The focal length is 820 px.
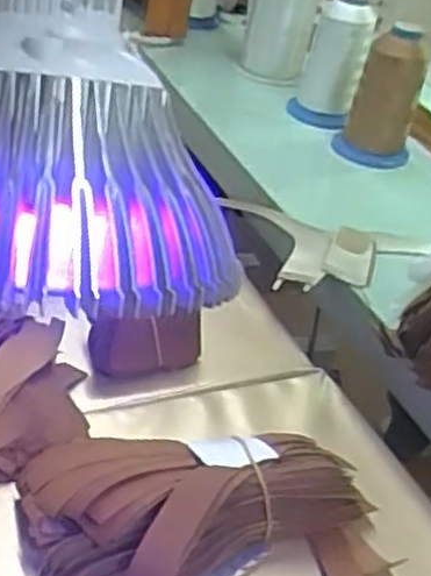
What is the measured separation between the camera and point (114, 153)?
162mm

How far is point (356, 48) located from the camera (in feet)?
2.544

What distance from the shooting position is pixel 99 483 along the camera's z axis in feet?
1.296

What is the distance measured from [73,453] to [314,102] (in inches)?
19.84

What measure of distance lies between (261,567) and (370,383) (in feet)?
0.617

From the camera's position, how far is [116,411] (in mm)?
502

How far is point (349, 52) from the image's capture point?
0.770 m

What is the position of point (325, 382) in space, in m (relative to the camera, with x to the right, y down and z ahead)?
(0.072, 0.063, 0.550)

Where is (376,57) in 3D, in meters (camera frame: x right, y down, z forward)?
(0.126, -0.178, 0.722)

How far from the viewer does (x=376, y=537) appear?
1.478 feet

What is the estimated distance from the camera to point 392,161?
2.521 ft

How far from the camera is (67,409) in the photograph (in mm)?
481

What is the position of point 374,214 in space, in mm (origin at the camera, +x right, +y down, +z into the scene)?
(137, -60, 768)

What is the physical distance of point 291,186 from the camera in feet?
2.570

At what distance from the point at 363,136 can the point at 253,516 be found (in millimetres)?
452
